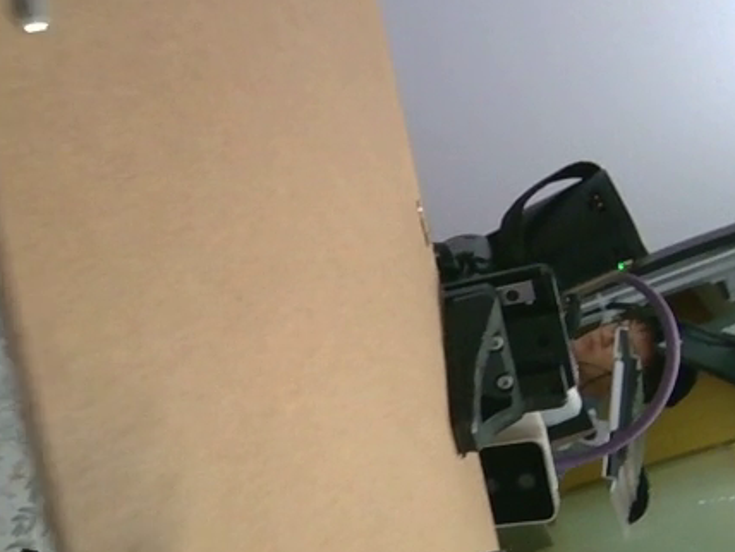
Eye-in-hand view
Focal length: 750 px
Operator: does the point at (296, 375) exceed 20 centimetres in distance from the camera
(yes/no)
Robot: No
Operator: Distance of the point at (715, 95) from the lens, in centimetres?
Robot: It's roughly 83.2 centimetres from the lens.
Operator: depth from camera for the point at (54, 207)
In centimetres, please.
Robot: 9.3 centimetres from the camera.
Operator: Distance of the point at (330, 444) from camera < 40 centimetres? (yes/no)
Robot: Yes
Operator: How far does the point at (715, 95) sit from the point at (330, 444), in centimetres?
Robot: My estimate is 77.8 centimetres.
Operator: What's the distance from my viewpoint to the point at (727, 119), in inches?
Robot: Close to 33.5 inches.
